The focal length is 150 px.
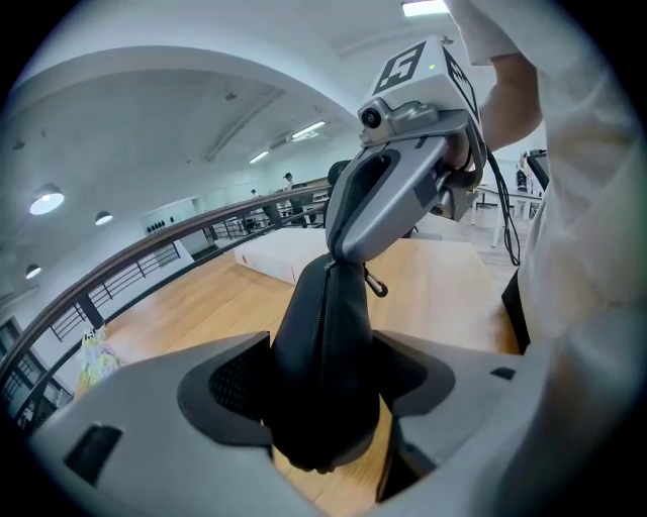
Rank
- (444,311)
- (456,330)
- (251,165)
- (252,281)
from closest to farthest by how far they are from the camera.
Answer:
(456,330) < (444,311) < (252,281) < (251,165)

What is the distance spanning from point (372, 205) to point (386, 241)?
0.079ft

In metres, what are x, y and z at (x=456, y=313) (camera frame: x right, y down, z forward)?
(0.206, 0.086, 0.183)

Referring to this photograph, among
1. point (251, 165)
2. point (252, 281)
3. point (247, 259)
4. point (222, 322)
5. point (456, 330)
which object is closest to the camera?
point (456, 330)

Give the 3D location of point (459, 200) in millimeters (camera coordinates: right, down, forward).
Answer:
(128, -54, 109)

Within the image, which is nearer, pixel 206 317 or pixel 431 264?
pixel 206 317

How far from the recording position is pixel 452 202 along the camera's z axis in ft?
0.367

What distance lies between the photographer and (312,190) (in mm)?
1406

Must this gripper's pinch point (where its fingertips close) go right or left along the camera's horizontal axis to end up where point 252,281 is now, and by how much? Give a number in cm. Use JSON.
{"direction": "left", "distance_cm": 20.0}

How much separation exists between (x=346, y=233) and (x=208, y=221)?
2.983ft

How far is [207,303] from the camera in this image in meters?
0.329

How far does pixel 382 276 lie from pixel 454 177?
24.6 cm

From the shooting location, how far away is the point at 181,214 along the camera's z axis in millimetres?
3928

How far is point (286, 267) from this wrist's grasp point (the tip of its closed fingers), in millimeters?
245

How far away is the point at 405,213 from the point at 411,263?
30.6 centimetres

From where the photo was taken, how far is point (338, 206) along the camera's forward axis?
0.374ft

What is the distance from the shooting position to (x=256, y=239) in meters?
0.550

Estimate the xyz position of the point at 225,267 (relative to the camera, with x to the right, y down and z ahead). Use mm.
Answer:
(-369, 35, 532)

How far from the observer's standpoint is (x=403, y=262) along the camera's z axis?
0.349 metres

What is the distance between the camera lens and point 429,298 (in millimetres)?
228

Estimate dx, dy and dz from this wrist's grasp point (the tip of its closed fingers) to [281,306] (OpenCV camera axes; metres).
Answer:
(-0.086, 0.041, 0.174)

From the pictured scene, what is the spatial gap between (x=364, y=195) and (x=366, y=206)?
0.033m

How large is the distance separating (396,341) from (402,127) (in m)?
0.154

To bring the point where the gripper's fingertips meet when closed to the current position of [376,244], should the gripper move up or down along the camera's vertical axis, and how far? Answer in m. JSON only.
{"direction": "up", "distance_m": 0.061}

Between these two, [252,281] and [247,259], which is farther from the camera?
[247,259]

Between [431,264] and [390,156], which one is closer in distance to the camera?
[390,156]

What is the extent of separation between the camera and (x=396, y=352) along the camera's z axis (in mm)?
75
